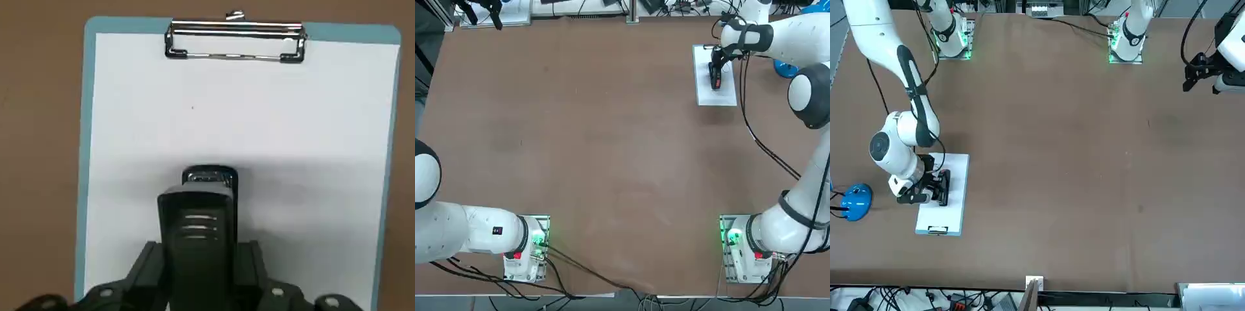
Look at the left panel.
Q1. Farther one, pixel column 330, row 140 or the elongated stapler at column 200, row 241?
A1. Pixel column 330, row 140

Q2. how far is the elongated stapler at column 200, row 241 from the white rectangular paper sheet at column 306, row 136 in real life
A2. Around 119 mm

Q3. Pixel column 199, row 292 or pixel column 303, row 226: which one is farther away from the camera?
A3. Pixel column 303, row 226

